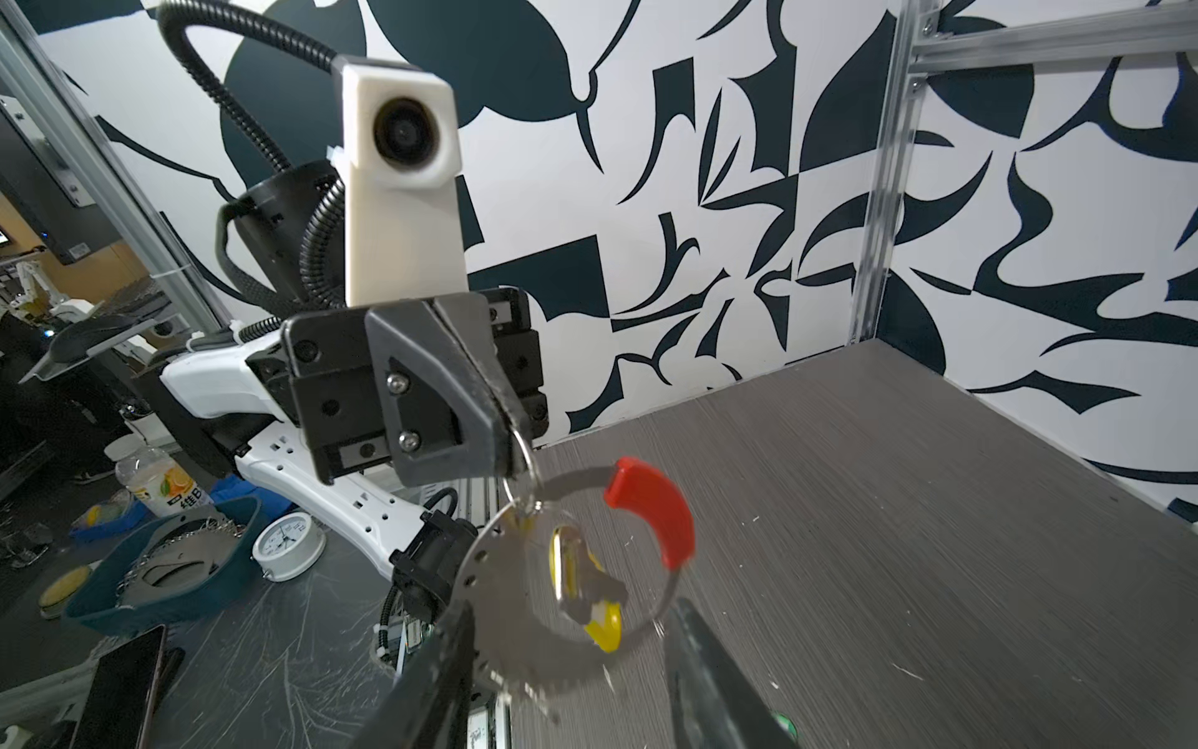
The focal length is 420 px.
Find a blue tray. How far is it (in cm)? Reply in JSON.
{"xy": [93, 610], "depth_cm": 59.6}
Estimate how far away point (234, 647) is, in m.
0.551
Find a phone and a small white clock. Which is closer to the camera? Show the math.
Phone: at (118, 708), depth ≈ 49.2 cm
Small white clock: at (289, 547), depth ≈ 61.0 cm
Compare the depths: 49.2 < 61.0
Closer to the camera: phone
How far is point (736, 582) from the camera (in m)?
0.479
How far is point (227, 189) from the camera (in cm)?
52.3
